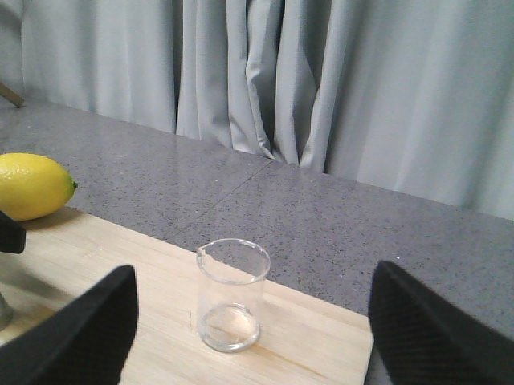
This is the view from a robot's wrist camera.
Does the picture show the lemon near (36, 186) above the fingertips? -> Yes.
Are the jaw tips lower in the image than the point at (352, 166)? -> Yes.
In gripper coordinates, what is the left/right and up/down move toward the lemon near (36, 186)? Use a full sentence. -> Aligning the claw with the lemon near (36, 186) in the gripper's own frame takes 7.8 in left and 2.2 in down.
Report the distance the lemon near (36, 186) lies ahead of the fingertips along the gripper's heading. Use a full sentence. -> Along the tool axis, the lemon near (36, 186) sits beyond the tool tip by 9.4 in.
